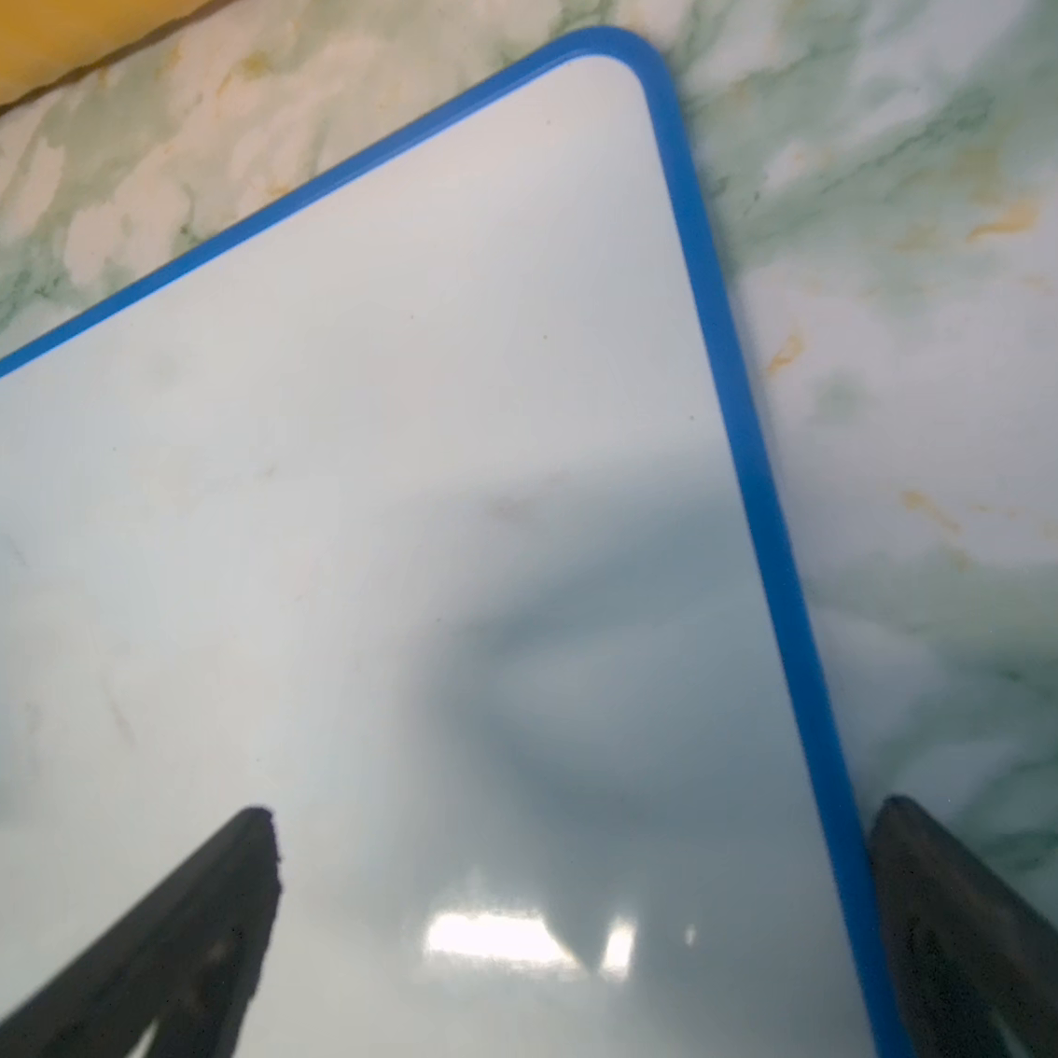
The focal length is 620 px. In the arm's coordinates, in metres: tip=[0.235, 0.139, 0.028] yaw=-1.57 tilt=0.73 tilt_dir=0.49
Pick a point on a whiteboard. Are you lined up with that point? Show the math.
Whiteboard: at (341, 547)
Going straight down, the gripper lands at: (595, 802)
Error right in the image ≈ -0.060 m
Error up in the image ≈ 0.045 m
Image right, in the arm's axes = (cos(yaw), sin(yaw)) = (cos(-1.57), sin(-1.57)) = (0.001, -1.000)
Image up, in the arm's axes = (-sin(yaw), cos(yaw)) = (1.000, 0.001)
Move = error right · image right + error up · image up = -0.060 · (0.001, -1.000) + 0.045 · (1.000, 0.001) = (0.045, 0.060) m
Target = tip + move = (0.235, 0.139) + (0.045, 0.060) = (0.280, 0.199) m
Length of the move = √(0.045² + 0.060²) = 0.075 m
Lined up (within 0.02 m)? 0.075 ≥ 0.02, so no
